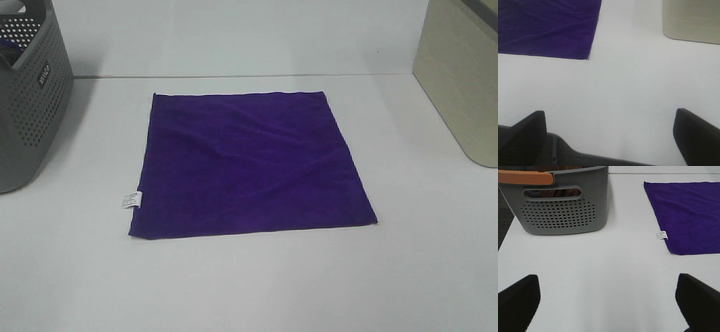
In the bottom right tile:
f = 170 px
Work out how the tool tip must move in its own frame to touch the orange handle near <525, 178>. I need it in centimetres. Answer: To get to the orange handle near <525, 178>: 14.8 centimetres left, 6.9 centimetres up and 24.0 centimetres forward.
